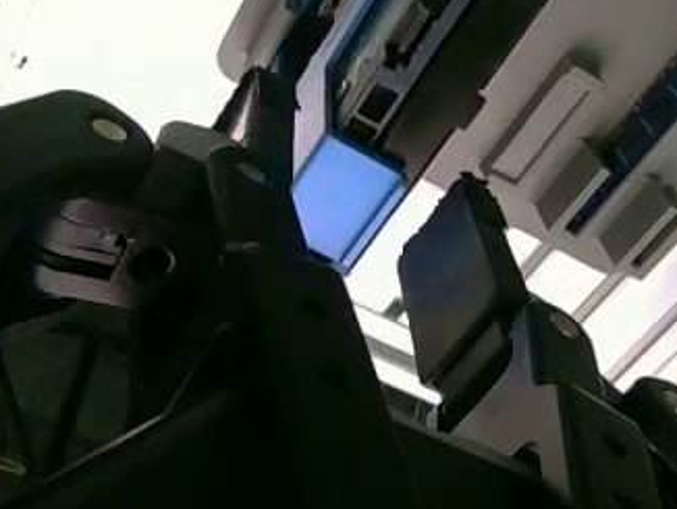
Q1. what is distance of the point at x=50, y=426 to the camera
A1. 129.5 centimetres

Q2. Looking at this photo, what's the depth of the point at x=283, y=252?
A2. 9.8 centimetres

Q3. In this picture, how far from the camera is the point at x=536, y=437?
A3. 9.8 centimetres

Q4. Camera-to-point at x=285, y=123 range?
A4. 13.2 centimetres

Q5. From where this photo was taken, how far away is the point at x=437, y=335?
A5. 13.5 centimetres

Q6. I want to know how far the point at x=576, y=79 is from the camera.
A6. 31.8 centimetres

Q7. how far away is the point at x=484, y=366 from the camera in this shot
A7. 12.3 centimetres

